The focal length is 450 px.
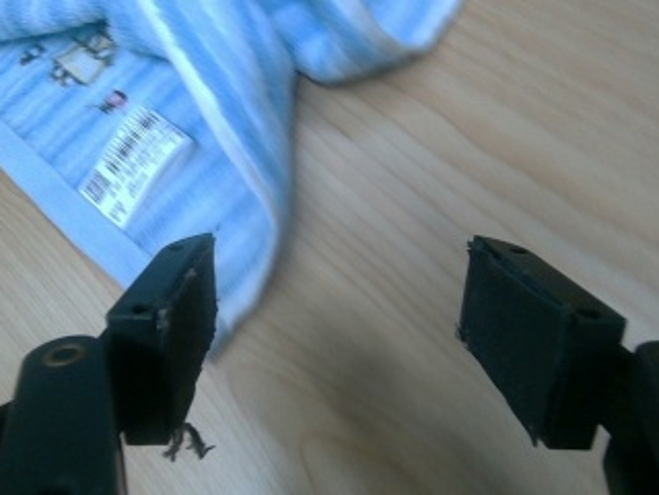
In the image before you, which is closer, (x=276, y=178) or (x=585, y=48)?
(x=276, y=178)

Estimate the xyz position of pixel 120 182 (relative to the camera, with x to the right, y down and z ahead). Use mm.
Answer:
(-78, -24, 160)

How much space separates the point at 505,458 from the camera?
0.129 metres

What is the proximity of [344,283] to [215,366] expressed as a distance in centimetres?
4.9

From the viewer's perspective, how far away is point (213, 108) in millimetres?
141

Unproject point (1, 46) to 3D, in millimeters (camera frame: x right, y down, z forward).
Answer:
(-145, -89, 185)

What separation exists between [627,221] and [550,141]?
3.6 centimetres

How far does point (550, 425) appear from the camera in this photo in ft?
0.246

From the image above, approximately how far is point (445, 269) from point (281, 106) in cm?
8.0

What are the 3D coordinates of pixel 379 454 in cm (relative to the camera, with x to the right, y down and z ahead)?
(1.4, 6.0, 13.0)

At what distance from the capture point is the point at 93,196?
0.159 m

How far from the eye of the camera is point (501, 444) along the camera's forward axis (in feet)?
0.427

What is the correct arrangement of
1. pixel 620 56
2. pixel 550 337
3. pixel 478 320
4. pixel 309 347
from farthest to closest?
1. pixel 620 56
2. pixel 309 347
3. pixel 478 320
4. pixel 550 337

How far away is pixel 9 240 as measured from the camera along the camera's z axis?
154 mm

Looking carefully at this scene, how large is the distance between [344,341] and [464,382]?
37mm

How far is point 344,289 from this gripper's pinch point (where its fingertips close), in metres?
0.034

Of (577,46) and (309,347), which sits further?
(577,46)

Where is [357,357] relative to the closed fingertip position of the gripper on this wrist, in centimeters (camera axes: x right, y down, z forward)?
(0.8, 2.5, 2.6)

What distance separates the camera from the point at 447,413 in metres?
0.133

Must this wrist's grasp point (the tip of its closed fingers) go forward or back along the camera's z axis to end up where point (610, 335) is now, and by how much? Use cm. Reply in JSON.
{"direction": "back", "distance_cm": 4.3}

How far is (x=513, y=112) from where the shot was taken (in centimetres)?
16.6

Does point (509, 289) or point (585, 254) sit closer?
point (509, 289)

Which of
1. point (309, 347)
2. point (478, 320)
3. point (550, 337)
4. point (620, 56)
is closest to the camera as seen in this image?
point (550, 337)

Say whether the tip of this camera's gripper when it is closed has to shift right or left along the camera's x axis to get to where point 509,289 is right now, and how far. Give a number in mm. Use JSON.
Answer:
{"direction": "right", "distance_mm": 33}

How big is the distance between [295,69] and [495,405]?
0.442 ft

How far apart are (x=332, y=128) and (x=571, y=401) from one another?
0.121 m

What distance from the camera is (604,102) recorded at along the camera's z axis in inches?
6.55
